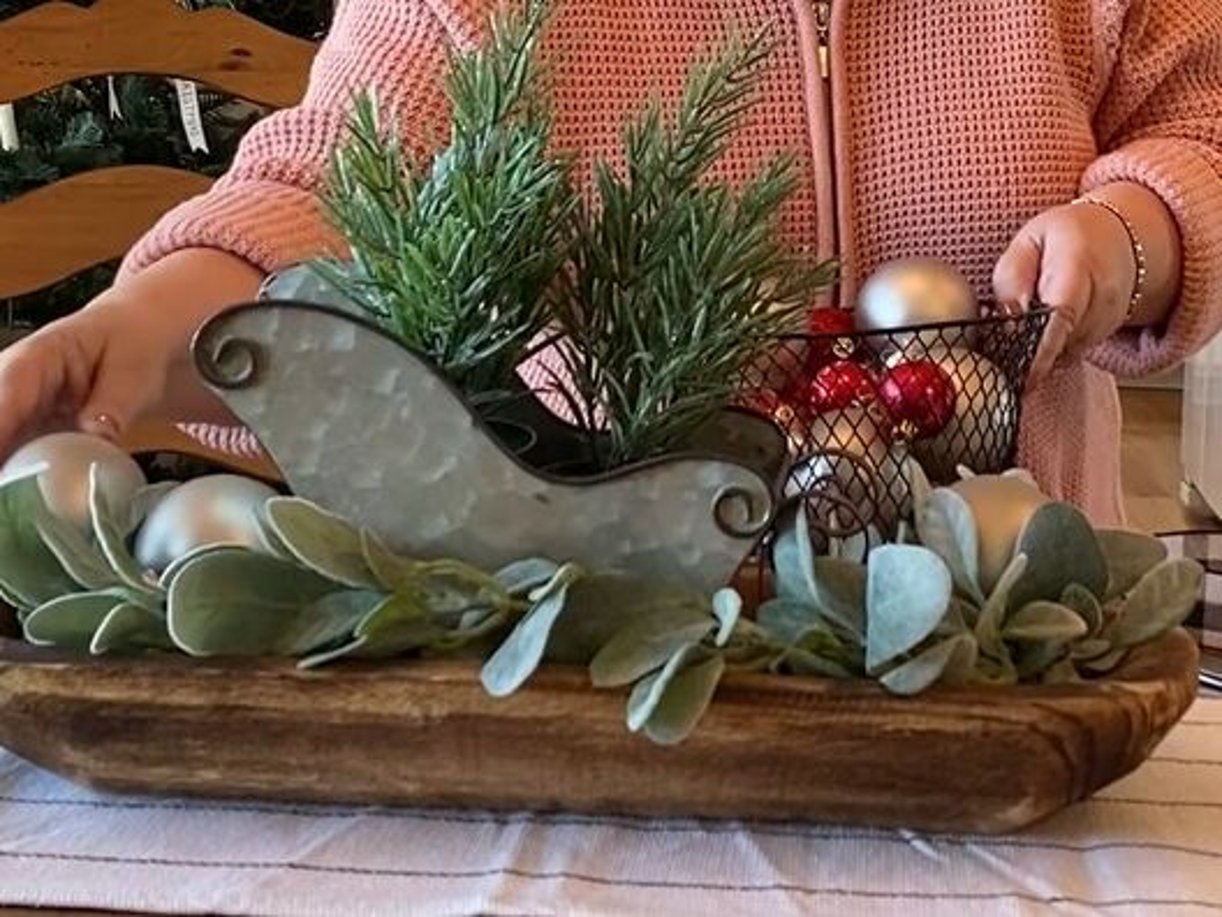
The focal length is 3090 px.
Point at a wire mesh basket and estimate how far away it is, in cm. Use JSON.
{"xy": [892, 413], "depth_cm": 139.6}
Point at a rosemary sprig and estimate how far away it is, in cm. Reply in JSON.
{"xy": [679, 269], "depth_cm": 123.5}
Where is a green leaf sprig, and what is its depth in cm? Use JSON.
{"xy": [602, 610], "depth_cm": 118.6}
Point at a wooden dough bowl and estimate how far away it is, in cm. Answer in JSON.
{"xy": [545, 735], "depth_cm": 118.6}
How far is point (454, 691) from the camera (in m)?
1.176
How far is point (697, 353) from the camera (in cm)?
123.5
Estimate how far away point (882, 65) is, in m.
1.998
